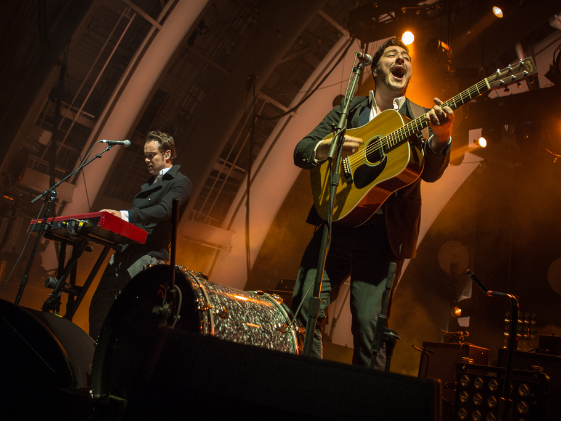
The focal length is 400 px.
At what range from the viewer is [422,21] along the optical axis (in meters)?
5.98

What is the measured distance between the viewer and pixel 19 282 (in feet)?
19.2

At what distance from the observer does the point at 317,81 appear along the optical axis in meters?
7.46

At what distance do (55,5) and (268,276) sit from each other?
5588 mm

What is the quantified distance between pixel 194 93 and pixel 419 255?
699 cm

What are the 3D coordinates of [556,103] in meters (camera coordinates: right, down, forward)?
(4.69, -1.82, 6.78)

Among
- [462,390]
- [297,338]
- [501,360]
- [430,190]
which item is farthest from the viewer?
[430,190]

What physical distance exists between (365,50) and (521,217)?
5.85m

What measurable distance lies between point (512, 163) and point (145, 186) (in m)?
9.00

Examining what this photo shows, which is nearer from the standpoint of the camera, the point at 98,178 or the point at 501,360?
the point at 501,360

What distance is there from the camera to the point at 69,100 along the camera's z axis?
19.8 feet

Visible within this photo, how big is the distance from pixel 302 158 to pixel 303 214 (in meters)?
6.09

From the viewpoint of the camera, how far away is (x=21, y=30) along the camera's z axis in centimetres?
522

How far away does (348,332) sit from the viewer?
8.80 metres

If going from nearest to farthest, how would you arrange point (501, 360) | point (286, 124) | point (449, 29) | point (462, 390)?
point (462, 390)
point (501, 360)
point (449, 29)
point (286, 124)

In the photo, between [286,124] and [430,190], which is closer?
[286,124]

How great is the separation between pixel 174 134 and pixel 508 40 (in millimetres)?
6376

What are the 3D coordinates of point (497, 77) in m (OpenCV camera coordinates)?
(1.16, -0.71, 2.14)

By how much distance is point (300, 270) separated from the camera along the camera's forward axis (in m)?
2.15

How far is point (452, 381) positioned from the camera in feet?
19.4

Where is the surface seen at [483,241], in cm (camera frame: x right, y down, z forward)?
(490, 76, 964)

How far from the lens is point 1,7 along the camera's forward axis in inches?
192
